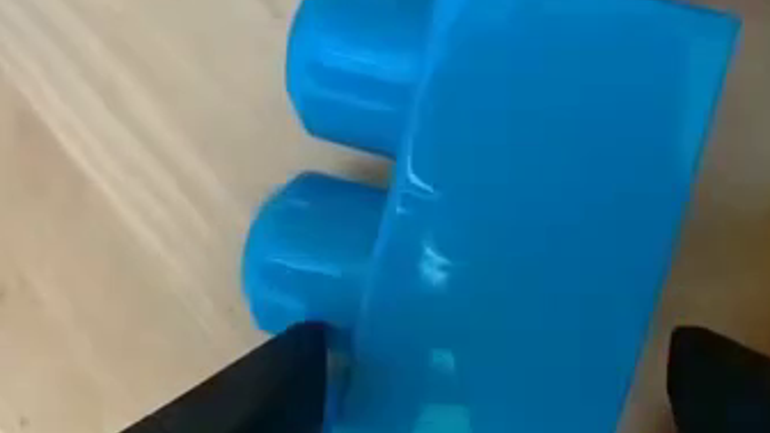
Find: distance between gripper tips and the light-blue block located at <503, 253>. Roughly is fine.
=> 2 cm
